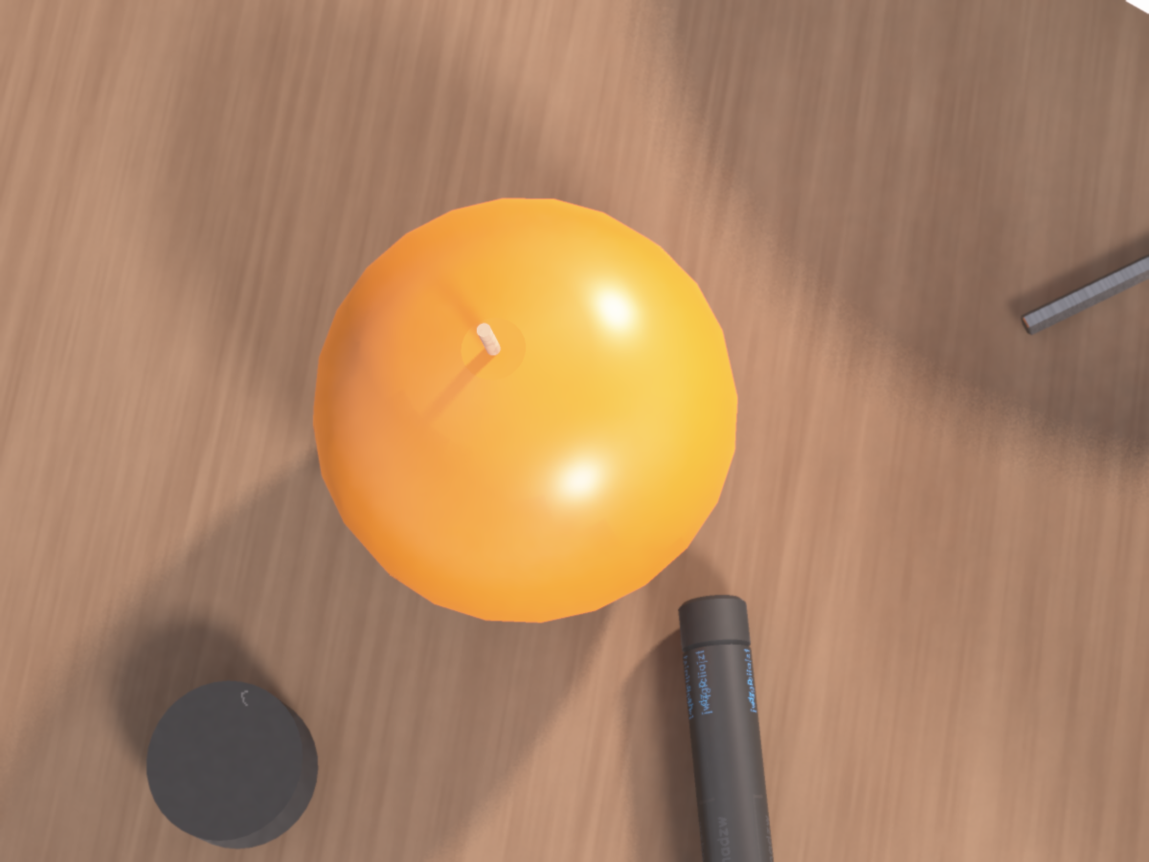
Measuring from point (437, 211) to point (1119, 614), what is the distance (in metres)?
0.166

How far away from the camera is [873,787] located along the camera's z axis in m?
0.468

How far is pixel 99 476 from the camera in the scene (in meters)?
0.508

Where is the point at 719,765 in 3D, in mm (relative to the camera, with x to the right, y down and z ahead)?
(28, 64, 459)

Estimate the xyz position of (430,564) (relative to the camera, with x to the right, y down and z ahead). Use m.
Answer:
(-0.026, 0.024, 0.436)

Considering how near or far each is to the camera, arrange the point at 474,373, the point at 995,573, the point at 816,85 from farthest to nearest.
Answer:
1. the point at 816,85
2. the point at 995,573
3. the point at 474,373

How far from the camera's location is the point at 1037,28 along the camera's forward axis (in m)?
0.509

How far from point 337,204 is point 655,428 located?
122 millimetres

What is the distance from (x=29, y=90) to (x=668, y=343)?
184 millimetres

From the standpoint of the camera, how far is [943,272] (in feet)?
1.627

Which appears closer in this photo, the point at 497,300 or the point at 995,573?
the point at 497,300

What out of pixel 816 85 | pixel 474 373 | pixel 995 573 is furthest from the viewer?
pixel 816 85

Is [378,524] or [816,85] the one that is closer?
[378,524]

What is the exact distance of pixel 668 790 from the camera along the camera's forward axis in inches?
18.61

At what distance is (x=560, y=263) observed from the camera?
432mm

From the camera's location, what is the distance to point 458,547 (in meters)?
0.430

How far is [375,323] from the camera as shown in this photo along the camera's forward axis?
17.14 inches

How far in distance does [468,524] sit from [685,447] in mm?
42

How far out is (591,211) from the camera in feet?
1.484

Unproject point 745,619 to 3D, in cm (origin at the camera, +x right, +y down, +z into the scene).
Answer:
(3.4, 3.7, 47.1)

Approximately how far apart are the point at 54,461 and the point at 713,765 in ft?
0.516

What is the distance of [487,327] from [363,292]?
1.53 inches
